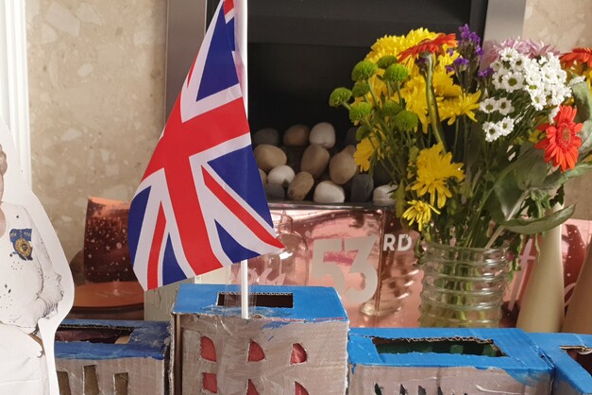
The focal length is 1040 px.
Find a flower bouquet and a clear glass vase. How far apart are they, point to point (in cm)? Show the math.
Flower bouquet: pixel (485, 147), depth ≈ 105.1 cm
Clear glass vase: pixel (463, 286), depth ≈ 111.3 cm
Gap in the image plane ≈ 13.8 cm
Depth gap = 111.3 - 105.1 = 6.2 cm
Total distance = √(gap in the image plane² + depth gap²) = √(13.8² + 6.2²) = 15.1 cm
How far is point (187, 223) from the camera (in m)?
0.900
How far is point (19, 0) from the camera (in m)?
1.474
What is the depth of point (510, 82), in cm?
97.7
